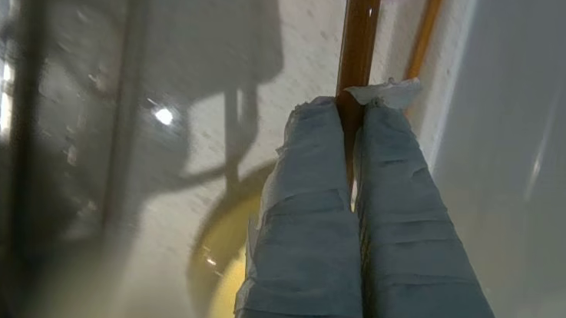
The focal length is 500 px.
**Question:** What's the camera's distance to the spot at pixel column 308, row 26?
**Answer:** Around 27.4 centimetres

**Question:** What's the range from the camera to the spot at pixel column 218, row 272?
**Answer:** Around 28.4 centimetres

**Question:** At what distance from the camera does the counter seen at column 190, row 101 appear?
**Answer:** Around 25.0 centimetres

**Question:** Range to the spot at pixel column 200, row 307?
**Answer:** Around 29.5 centimetres

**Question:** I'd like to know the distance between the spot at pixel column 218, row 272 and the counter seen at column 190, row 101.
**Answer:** Around 10.0 centimetres

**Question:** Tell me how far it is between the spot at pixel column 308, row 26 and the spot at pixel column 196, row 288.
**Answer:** Around 16.4 centimetres

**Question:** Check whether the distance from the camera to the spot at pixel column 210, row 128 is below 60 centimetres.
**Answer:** Yep

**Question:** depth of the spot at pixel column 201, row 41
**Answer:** Around 24.5 centimetres

